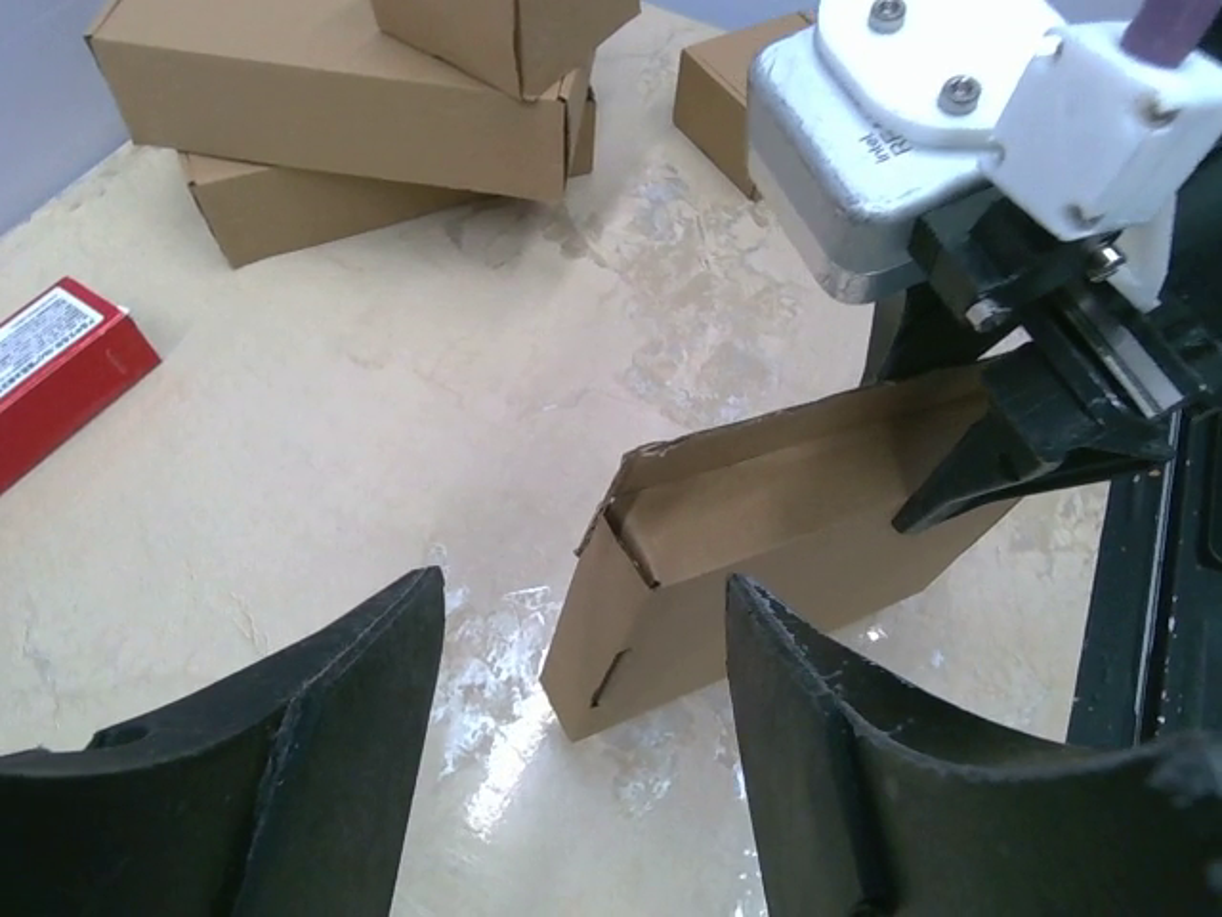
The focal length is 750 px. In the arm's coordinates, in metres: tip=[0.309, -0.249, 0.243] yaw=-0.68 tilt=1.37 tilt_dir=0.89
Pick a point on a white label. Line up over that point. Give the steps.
White label: pixel (58, 319)
Spot straight below the gripper: (582, 738)
Offset right in the picture ≈ -0.289 m
Offset up in the picture ≈ 0.215 m
Picture right, in the arm's axes = (cos(yaw), sin(yaw)) = (cos(-0.68), sin(-0.68)) = (0.778, -0.629)
Picture up, in the arm's axes = (-sin(yaw), cos(yaw)) = (0.629, 0.778)
Move = offset right × picture right + offset up × picture up = -0.289 × (0.778, -0.629) + 0.215 × (0.629, 0.778) = (-0.090, 0.349) m
New position = tip + move = (0.309, -0.249) + (-0.090, 0.349) = (0.219, 0.100) m
Distance to move = √((-0.090)² + 0.349²) = 0.360 m
Lined up already (within 0.02 m)? 0.360 ≥ 0.02, so no
